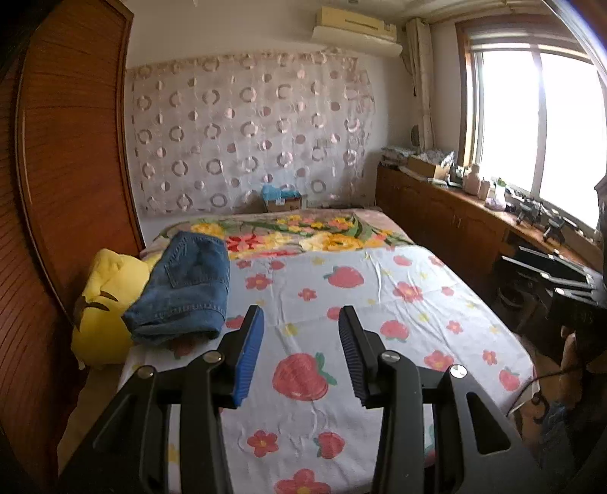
deeper object, point column 350, row 57 vs the strawberry-print bed sheet located at column 379, row 304: point column 350, row 57
sensor-to-point column 263, row 186 distance: 6.8 feet
more distant: point column 342, row 90 or point column 178, row 364: point column 342, row 90
point column 247, row 157 camera distance: 6.3 feet
